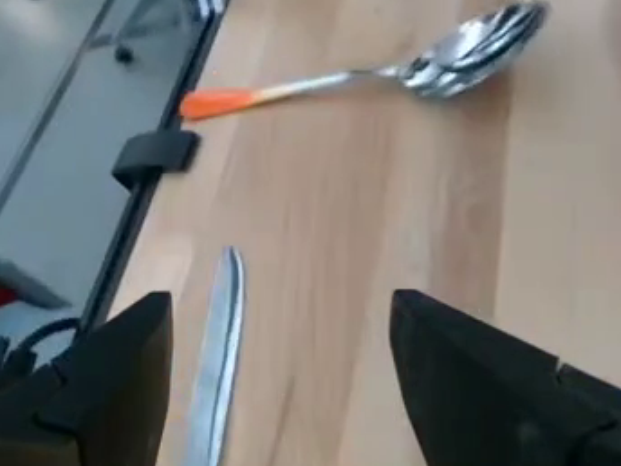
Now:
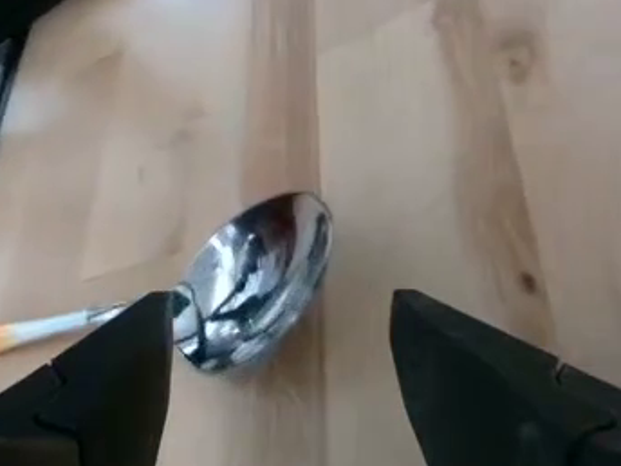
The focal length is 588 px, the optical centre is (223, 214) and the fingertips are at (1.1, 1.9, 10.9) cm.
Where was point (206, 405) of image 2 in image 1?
[425, 126]
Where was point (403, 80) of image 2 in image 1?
out of view
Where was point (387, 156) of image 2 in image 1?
[564, 1]
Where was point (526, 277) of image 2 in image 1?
out of view
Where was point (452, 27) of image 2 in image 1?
out of view
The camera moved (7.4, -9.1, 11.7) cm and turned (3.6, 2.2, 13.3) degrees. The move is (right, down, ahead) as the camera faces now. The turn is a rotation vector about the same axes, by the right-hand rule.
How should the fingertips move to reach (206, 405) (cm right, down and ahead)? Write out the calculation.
Same point in image 1: (425, 126)
Lens distortion: small
Without the rotation = (425, 126) rotated by (-3.6, -2.2, -13.3) degrees = (378, 123)
Disparity in y = 123 - 405 = -282 px
Pixels from centre = 123 - 214 = -91 px
Depth = (focal length · move down - pixels from centre · move ahead) / disparity = (588 · (-9.1) - (-91) · 11.7) / (-282) = (-5350.8 - (-1064.7)) / (-282) = -4286.1 / (-282) = 15.2 cm
Right of the camera = (x - centre x) · depth / focal length = (206 - 223) · 15.2 / 588 = -0.4 cm
Down from the camera = (y - centre y) · depth / focal length = (405 - 214) · 15.2 / 588 = 4.9 cm
Offset = (right, down, depth) - fingertips = (-0.4, 4.9, 15.2) - (1.1, 1.9, 10.9) = (-1.5, 3.0, 4.3) cm
If I closed now, would that point be between the fingertips? no
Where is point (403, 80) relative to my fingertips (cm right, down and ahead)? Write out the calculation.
Same point in image 1: out of view, so can't triangulate
Estimated depth ≈ 15.1 cm
Right of the camera = (x - centre x) · depth / focal length = (403 - 223) · 15.1 / 588 = 4.6 cm
Down from the camera = (y - centre y) · depth / focal length = (80 - 214) · 15.1 / 588 = -3.4 cm
Offset = (right, down, depth) - fingertips = (4.6, -3.4, 15.1) - (1.1, 1.9, 10.9) = (3.5, -5.3, 4.2) cm
If I closed now, would that point be between the fingertips? no
